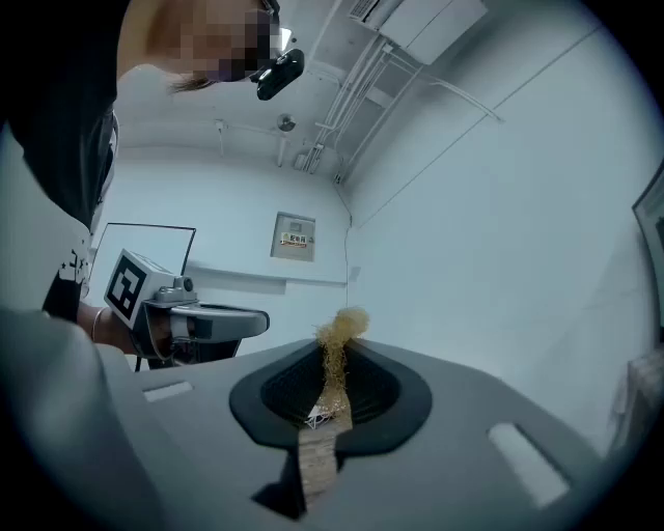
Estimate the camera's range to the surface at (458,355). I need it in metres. 0.64 m from the camera.
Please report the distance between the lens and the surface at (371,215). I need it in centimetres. 148 cm from the camera.
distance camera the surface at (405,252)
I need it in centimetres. 109 cm, roughly.
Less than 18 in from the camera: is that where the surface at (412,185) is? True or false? False
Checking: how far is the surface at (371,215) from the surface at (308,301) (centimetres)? About 103 cm apart.
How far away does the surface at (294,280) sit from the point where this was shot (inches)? Maybe 56 in.
